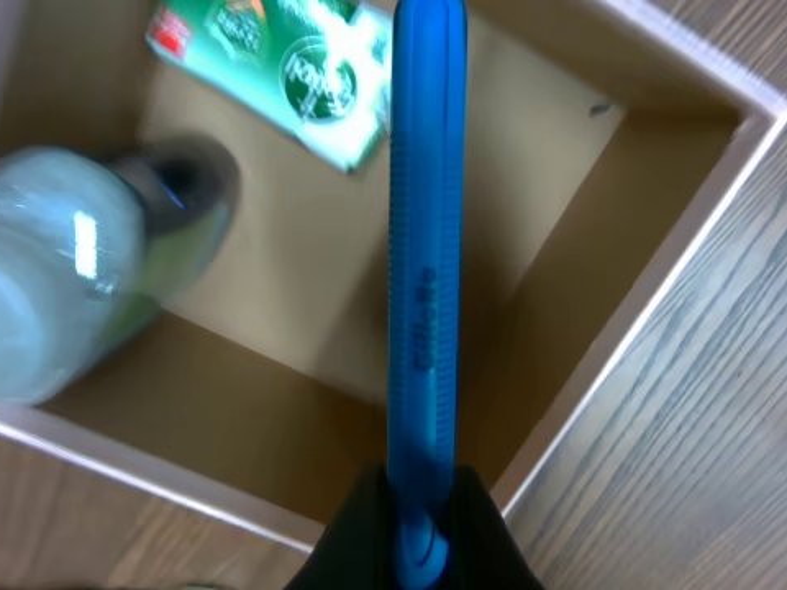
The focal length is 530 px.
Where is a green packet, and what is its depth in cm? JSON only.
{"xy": [294, 54], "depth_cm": 19.5}
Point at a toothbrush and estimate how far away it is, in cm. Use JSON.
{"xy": [428, 100], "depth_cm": 7.3}
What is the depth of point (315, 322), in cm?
26.2
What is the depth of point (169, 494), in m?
0.172
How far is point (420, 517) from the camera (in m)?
0.079
